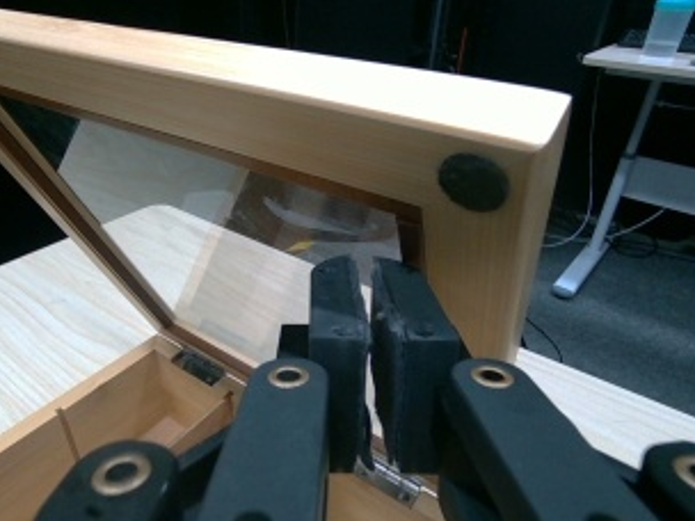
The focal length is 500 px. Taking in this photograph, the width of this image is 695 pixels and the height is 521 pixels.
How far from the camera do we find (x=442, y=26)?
77.93 inches

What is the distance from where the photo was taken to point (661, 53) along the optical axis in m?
1.356

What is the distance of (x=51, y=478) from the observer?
0.283 m

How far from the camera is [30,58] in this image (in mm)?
129

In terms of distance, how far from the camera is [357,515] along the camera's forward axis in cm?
27.7

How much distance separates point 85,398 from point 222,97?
259 mm

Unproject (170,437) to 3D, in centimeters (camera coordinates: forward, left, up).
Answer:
(34.4, 12.6, -12.6)

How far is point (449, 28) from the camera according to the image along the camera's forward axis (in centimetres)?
200.5

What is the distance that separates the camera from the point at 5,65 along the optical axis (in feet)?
0.471

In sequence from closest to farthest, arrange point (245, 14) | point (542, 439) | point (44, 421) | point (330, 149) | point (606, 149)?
point (542, 439) < point (330, 149) < point (44, 421) < point (245, 14) < point (606, 149)

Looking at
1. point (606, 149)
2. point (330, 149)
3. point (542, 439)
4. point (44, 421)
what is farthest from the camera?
point (606, 149)

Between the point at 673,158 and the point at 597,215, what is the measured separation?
0.400 m

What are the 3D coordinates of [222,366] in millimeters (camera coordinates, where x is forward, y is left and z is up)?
(315, 80, -68)

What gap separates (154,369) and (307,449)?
0.996ft

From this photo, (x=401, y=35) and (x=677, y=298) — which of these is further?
(x=401, y=35)

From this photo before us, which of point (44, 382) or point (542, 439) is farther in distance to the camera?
point (44, 382)

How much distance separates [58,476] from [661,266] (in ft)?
6.896

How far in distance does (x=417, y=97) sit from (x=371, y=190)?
2.0 cm

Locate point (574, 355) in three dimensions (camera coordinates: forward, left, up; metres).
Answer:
(1.443, -0.642, -0.270)

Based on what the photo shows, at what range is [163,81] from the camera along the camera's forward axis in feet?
0.326

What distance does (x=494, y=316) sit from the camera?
108mm

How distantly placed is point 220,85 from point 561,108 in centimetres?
5.9
